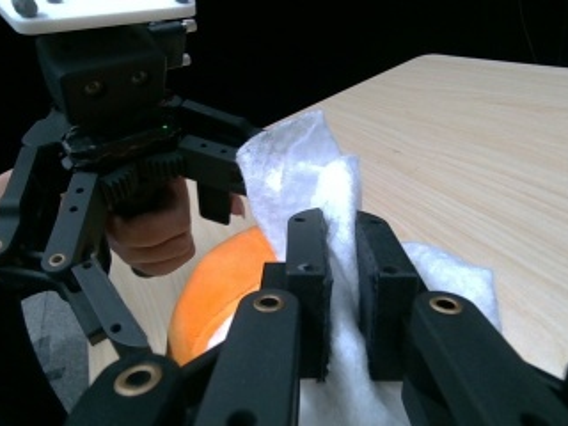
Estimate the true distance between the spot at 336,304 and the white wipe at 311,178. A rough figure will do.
0.05 meters
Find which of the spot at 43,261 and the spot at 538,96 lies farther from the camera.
the spot at 538,96
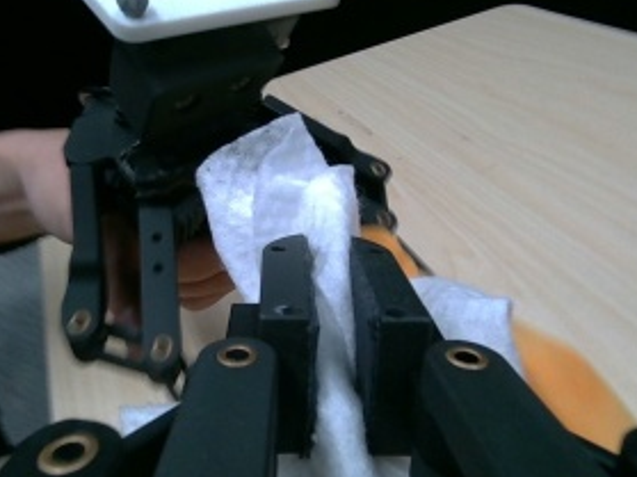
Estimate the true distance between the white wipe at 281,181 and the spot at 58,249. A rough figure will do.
0.30 meters
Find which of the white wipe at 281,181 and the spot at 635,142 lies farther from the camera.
the spot at 635,142
